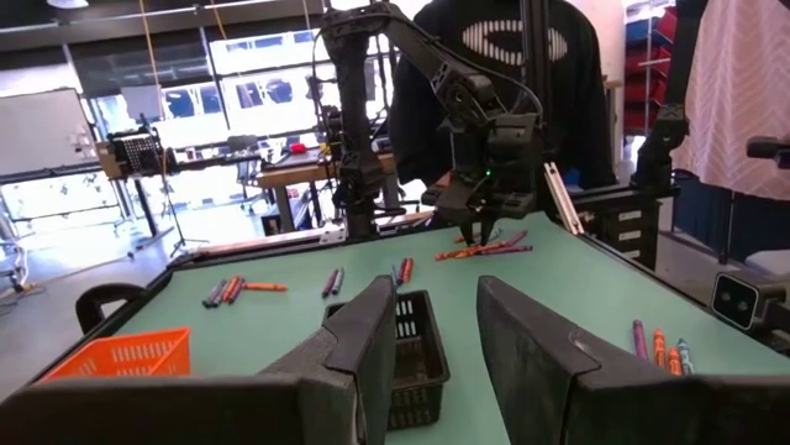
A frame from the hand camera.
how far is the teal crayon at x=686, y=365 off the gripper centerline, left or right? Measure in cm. right: 26
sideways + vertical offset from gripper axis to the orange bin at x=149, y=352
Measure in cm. left: 28 and down: 22
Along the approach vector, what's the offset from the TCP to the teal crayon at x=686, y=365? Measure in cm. 21
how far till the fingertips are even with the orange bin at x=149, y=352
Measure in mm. 259
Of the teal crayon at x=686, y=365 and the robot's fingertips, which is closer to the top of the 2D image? the robot's fingertips
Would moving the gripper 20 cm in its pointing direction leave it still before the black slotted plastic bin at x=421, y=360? yes
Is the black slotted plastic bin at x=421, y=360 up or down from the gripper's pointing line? down
